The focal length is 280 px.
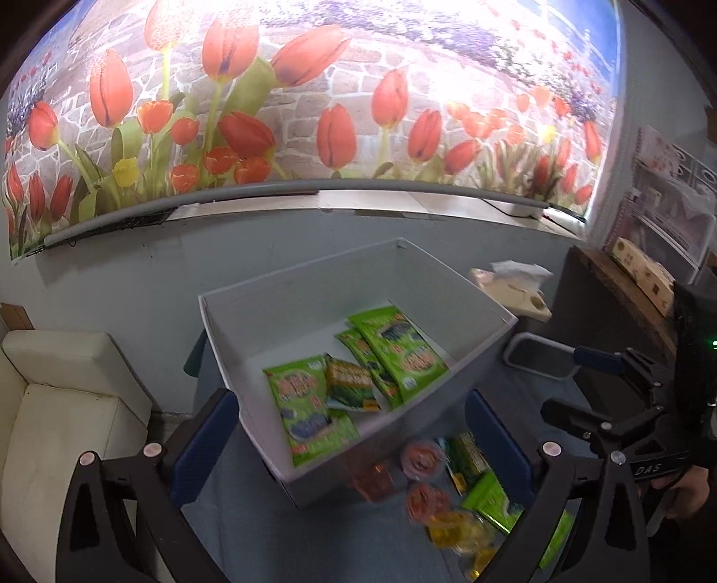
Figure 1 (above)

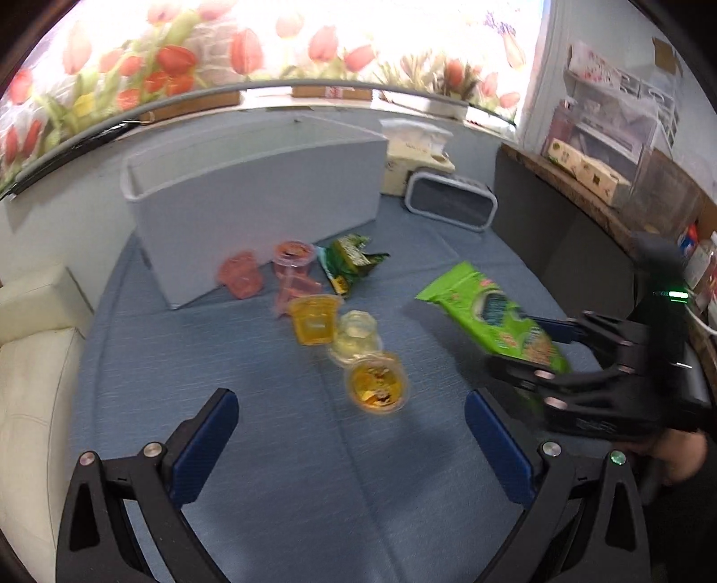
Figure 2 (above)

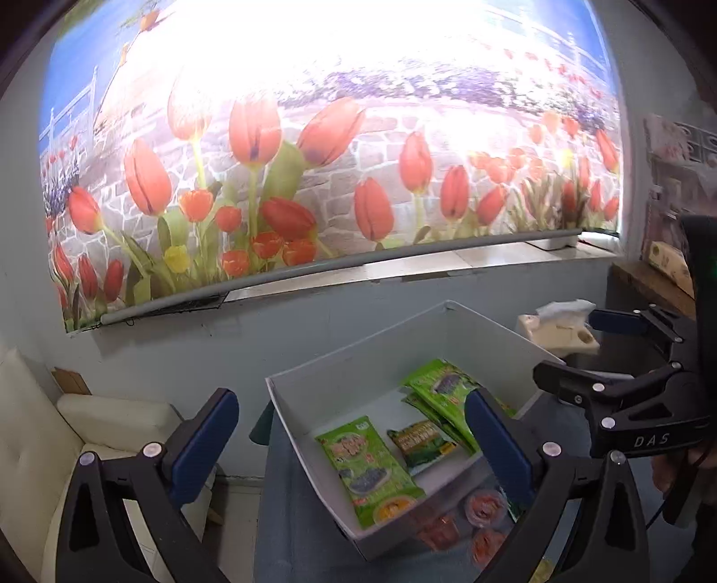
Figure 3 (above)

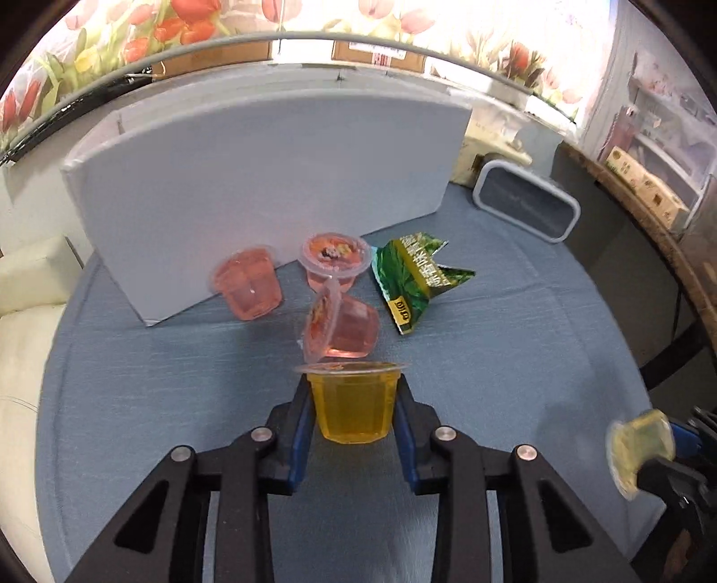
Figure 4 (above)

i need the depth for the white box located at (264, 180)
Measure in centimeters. Its depth is about 13.2 centimeters.
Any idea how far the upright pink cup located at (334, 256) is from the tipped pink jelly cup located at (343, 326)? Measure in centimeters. It's about 5.0 centimeters.
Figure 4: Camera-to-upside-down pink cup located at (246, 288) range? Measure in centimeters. 15.2 centimeters, roughly.
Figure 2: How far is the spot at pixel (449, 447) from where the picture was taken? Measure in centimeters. It's 17.7 centimeters away.
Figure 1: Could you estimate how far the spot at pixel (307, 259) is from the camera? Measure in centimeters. 49.1 centimeters from the camera.
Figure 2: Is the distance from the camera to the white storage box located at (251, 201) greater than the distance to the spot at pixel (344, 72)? No
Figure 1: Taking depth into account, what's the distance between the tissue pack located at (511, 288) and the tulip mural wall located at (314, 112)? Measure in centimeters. I get 39.7 centimeters.
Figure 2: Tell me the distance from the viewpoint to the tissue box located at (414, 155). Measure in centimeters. Roughly 38.9 centimeters.
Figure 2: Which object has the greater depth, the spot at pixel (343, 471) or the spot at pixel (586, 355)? Probably the spot at pixel (586, 355).
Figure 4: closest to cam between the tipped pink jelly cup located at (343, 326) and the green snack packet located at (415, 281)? That's the tipped pink jelly cup.
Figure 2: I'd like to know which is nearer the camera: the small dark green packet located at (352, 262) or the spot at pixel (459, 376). I'd say the spot at pixel (459, 376).
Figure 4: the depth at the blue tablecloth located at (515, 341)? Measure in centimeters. I'd say 18.1 centimeters.
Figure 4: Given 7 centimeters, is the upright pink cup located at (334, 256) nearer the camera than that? No
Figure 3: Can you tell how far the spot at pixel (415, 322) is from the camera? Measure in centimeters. That's 38.2 centimeters.
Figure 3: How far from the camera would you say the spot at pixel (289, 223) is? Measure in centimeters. 39.8 centimeters.
